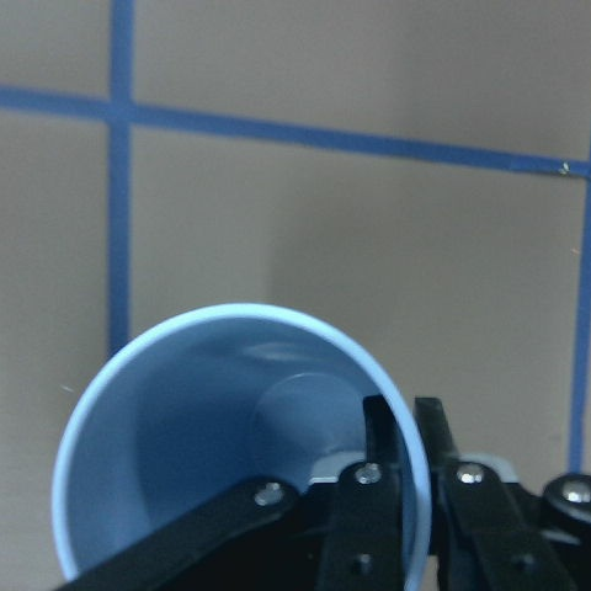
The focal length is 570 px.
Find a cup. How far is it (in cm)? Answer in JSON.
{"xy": [207, 418], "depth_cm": 20.2}
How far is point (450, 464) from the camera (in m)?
0.120
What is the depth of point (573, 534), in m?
0.104
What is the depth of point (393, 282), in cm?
29.7
